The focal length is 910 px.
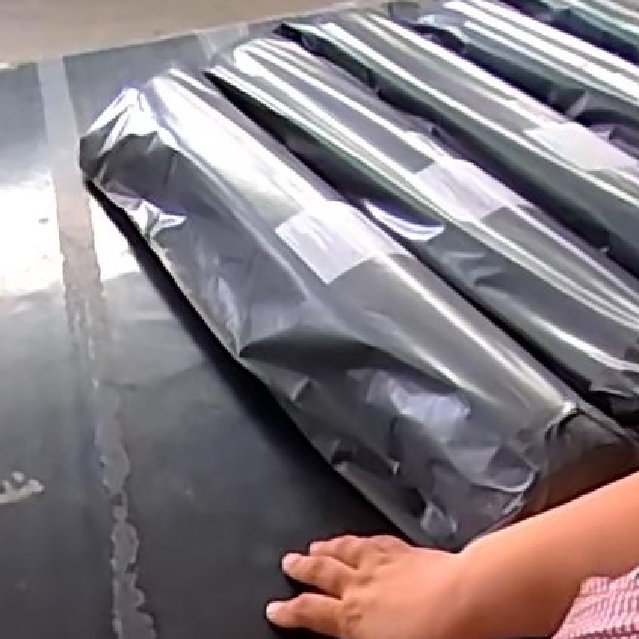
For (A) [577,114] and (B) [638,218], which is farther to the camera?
(A) [577,114]

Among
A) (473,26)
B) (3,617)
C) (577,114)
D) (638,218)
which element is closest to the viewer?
(3,617)

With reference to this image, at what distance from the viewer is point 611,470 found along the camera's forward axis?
584 mm

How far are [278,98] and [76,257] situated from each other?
11.31 inches

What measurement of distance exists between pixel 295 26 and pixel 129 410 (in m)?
0.613

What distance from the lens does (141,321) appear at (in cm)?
89.1

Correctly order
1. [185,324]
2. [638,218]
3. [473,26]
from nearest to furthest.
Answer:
[638,218] < [185,324] < [473,26]

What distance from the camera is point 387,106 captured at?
98.2 cm

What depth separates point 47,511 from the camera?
72.4 cm

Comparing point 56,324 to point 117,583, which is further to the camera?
point 56,324

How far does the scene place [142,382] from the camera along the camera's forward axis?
2.722ft

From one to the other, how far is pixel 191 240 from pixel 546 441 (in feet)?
1.439

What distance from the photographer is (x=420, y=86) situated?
3.251 ft

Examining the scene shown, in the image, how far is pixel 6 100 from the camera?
1292 millimetres

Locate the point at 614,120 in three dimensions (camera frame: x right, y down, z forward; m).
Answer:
(0.307, -0.208, 0.938)

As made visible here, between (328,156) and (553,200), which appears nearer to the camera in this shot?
(553,200)

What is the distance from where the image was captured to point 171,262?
2.966 feet

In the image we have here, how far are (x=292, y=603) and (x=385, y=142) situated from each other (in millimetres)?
480

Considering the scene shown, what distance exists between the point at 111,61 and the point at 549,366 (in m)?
0.878

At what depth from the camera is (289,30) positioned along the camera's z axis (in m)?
1.165

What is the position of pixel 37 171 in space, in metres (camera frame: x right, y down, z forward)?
(-0.366, -0.193, 1.176)

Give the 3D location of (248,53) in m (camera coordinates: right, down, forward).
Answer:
(-0.087, -0.327, 1.109)

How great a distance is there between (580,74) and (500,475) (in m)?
0.582
